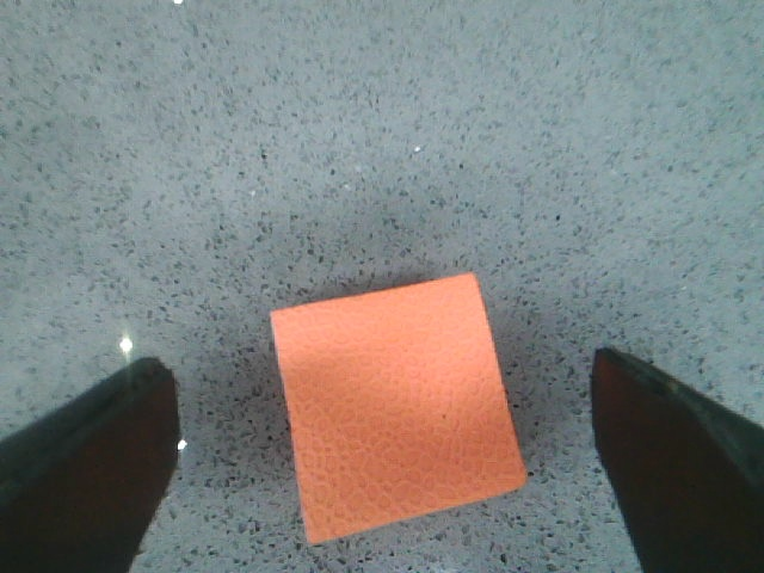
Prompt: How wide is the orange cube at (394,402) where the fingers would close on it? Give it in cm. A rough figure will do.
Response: 6

